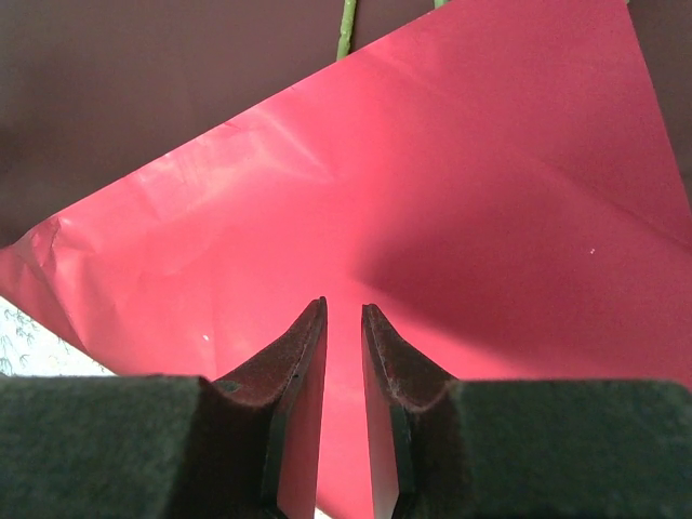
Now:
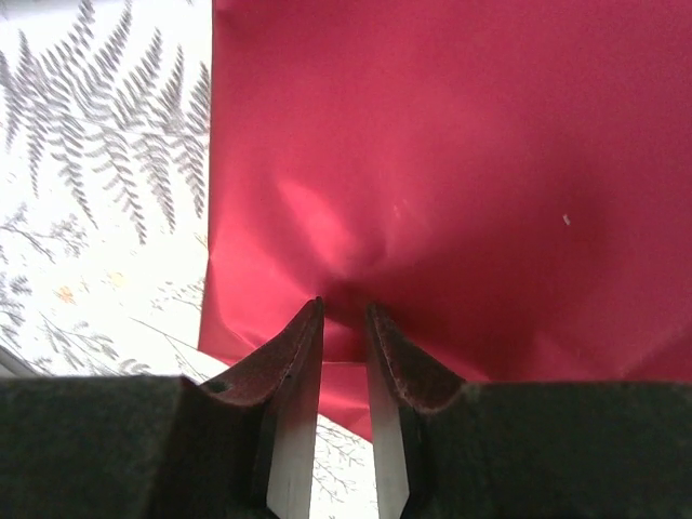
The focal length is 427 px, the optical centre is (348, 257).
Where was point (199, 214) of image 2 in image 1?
hidden
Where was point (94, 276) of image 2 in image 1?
hidden
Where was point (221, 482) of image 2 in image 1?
on the gripper
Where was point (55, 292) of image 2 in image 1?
hidden
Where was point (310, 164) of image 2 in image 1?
hidden
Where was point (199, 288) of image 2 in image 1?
hidden
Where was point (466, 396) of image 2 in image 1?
on the gripper
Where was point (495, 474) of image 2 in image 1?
on the gripper
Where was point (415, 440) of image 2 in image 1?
on the gripper
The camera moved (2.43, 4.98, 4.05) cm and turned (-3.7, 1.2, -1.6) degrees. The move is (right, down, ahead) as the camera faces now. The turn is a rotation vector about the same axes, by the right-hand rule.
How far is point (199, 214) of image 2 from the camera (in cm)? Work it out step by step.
In image 1: hidden, so can't triangulate
Depth by eye ≈ 18.2 cm
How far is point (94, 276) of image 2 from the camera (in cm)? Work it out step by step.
In image 1: hidden, so can't triangulate
Depth by eye ≈ 21.4 cm
